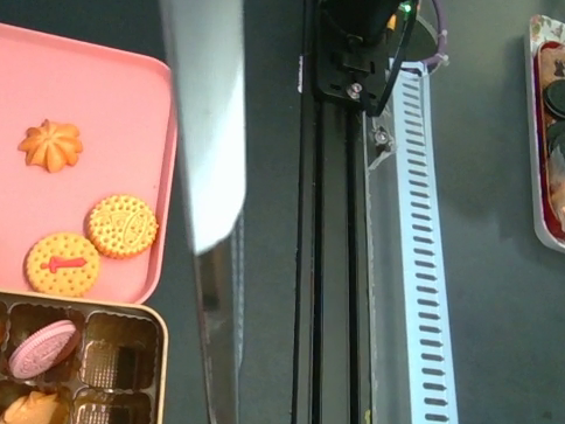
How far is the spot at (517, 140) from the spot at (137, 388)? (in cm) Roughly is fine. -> Best guess: 44cm.
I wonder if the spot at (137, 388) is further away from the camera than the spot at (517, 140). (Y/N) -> N
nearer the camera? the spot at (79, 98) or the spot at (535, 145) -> the spot at (79, 98)
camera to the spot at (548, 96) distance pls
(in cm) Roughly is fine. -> Close to 54cm.
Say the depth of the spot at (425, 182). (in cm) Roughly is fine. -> I'd estimate 48cm.
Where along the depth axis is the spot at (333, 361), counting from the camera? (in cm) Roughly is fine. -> The depth is 37cm.
